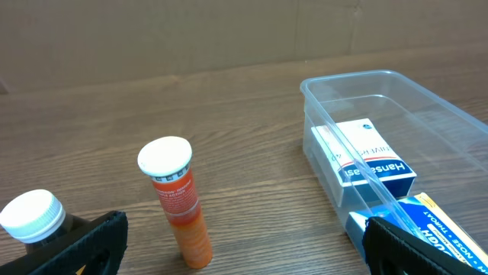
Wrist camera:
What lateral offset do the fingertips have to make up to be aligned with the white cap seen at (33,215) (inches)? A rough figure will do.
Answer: Best guess: 5 in left.
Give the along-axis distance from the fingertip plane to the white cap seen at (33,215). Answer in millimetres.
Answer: 48 mm more.
